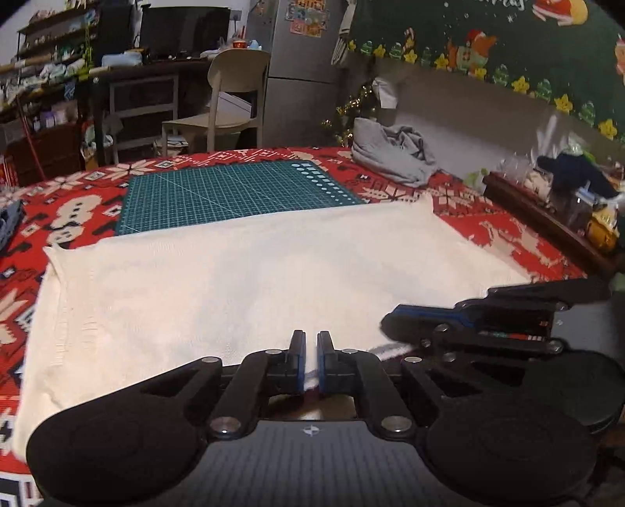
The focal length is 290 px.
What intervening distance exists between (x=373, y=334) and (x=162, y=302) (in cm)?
13.8

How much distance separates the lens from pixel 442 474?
4.1 cm

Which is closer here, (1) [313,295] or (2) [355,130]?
(1) [313,295]

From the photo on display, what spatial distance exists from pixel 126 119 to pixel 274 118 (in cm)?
94.7

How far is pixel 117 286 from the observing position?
6.69 inches

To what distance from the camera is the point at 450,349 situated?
129 mm

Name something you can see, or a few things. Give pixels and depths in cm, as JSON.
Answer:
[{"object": "green cutting mat", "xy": [234, 191], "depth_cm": 34.5}, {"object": "desk", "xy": [508, 238], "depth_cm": 36.1}]

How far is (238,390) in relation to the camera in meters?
0.074

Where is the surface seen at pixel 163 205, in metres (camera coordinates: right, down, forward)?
(-0.174, -0.078, 0.300)

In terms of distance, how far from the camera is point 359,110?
1.458m

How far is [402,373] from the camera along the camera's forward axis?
3.59 inches

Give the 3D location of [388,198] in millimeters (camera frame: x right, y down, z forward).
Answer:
(107, -106, 395)

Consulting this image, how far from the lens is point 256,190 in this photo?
0.357 metres

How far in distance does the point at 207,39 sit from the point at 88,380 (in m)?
2.149

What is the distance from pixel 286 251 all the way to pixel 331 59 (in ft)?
5.769

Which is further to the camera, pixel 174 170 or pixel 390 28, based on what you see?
pixel 390 28

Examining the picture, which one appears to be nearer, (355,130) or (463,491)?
(463,491)

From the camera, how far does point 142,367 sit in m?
0.129
